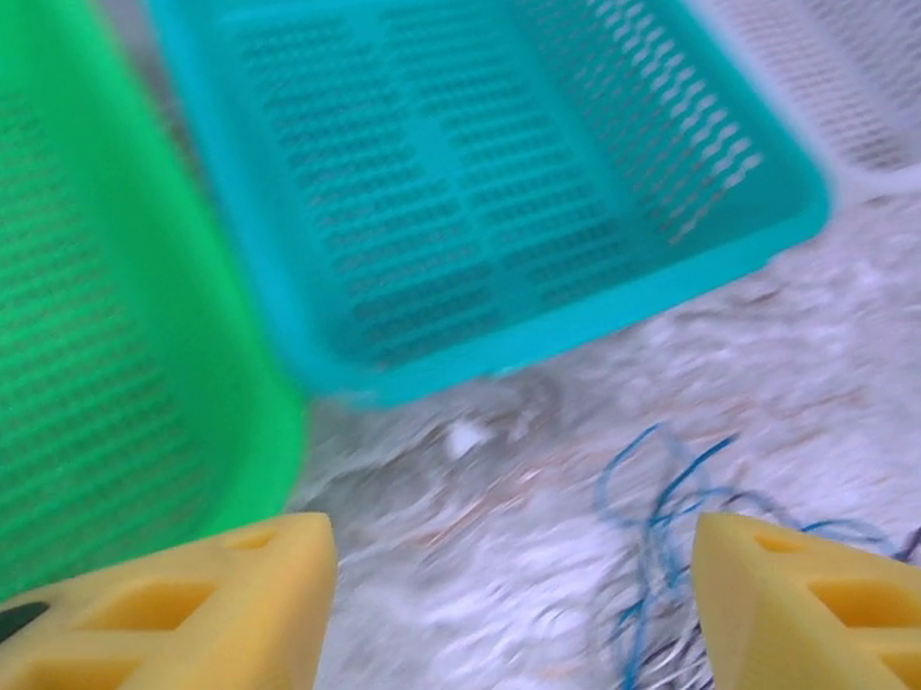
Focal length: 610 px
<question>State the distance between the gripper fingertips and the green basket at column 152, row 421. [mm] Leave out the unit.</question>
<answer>242</answer>
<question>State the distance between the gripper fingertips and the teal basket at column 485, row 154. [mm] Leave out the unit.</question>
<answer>327</answer>
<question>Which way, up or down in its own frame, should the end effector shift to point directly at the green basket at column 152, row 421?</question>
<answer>down</answer>
